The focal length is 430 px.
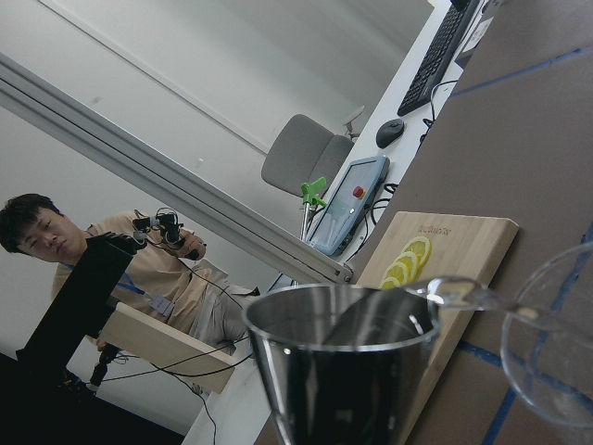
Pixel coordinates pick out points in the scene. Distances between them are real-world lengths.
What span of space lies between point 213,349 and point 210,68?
182.0cm

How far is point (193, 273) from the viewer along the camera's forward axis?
1.739 meters

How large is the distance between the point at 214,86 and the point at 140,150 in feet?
6.877

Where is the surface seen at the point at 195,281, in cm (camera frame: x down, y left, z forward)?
(22.4, 40.6, 171.5)

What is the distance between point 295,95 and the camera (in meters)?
2.734

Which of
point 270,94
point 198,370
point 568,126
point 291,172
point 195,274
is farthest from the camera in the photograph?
point 270,94

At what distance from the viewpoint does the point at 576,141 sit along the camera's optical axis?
455mm

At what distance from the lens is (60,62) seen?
2.335m

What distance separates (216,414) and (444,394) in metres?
0.978

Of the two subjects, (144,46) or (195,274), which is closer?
(195,274)

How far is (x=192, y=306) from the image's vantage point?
5.406 ft

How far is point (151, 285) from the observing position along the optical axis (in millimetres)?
1651

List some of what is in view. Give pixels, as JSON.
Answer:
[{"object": "jigger", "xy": [343, 370]}]

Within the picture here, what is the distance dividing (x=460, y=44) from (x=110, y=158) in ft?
3.228

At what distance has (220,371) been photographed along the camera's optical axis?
1263 mm

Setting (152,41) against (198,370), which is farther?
(152,41)

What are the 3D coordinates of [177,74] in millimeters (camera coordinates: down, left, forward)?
(-877, 698, 2515)

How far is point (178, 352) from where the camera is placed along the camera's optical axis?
1.274m
